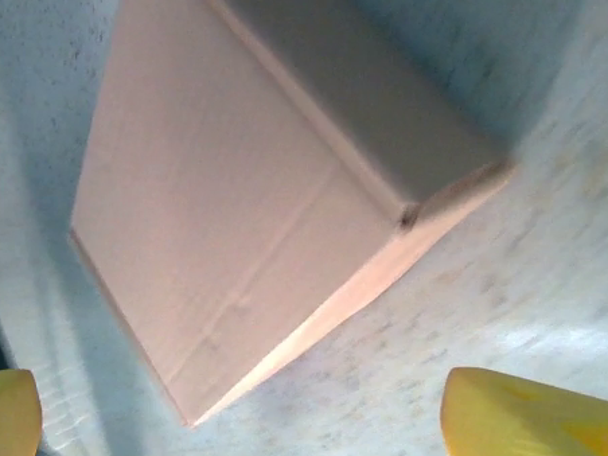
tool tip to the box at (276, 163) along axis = 4 cm
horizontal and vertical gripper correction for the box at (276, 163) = right by 1 cm, up by 3 cm
